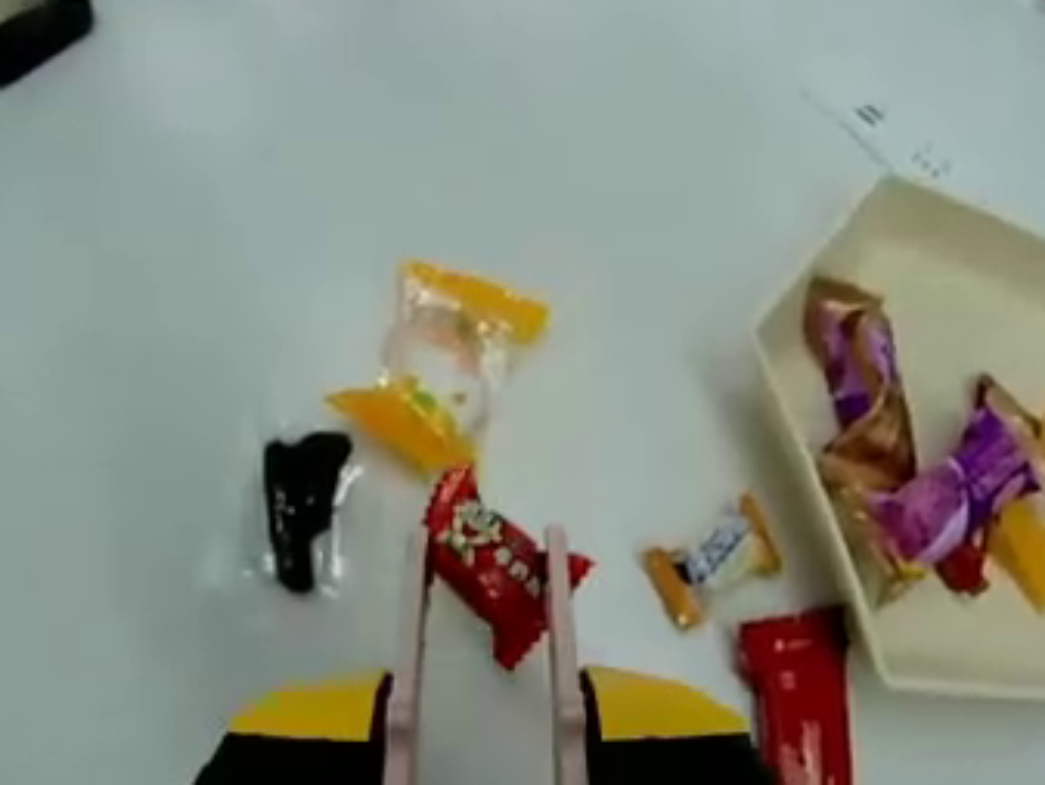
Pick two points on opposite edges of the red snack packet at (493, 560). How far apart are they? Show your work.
True span: about 2.1 cm
Opposite edges: (455, 589), (525, 537)
Apparent span = sqrt((525 - 455)^2 + (589 - 537)^2) = 87 px
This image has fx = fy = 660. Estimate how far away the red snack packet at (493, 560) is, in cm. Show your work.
Depth = focal length * true span / apparent span = 660 * 2.1 / 87 = 15.9 cm
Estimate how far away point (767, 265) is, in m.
0.244
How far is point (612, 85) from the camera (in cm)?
30.0
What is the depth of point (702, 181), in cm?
26.7
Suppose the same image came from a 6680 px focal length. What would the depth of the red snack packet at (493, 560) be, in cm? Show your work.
Depth = focal length * true span / apparent span = 6680 * 2.1 / 87 = 161.2 cm
